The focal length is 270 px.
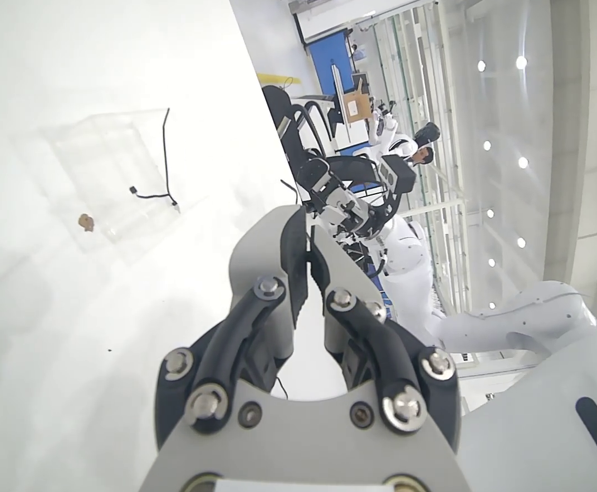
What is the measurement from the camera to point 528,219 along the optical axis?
4328mm

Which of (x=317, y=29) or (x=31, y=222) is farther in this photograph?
(x=317, y=29)

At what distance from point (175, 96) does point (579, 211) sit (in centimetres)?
487.0

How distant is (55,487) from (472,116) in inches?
243.62

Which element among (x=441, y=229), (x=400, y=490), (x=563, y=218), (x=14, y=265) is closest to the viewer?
(x=400, y=490)

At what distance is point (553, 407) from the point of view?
30.8 centimetres

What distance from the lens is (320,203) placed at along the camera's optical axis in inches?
17.30

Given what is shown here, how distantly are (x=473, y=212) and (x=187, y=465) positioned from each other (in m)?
6.456

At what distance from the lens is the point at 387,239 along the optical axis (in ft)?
1.565

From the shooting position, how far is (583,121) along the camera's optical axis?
9.074 ft

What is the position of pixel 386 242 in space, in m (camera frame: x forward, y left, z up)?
(0.478, -0.159, 0.007)

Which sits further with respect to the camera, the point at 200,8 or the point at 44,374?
the point at 200,8

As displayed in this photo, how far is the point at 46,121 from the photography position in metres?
0.182

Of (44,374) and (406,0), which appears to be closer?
(44,374)

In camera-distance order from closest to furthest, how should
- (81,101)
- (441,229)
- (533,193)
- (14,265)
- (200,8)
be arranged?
(14,265), (81,101), (200,8), (533,193), (441,229)

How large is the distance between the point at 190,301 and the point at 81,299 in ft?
0.342

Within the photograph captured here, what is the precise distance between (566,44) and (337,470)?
15.817 ft

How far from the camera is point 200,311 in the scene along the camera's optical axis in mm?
289

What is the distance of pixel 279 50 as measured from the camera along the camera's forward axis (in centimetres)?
351.0

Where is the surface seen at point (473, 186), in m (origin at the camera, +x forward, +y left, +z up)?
(5.106, -3.519, 1.187)

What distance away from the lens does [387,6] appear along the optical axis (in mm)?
3811

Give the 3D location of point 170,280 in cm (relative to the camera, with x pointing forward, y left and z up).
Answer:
(26.3, 12.4, -3.4)

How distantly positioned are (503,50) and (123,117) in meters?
5.474
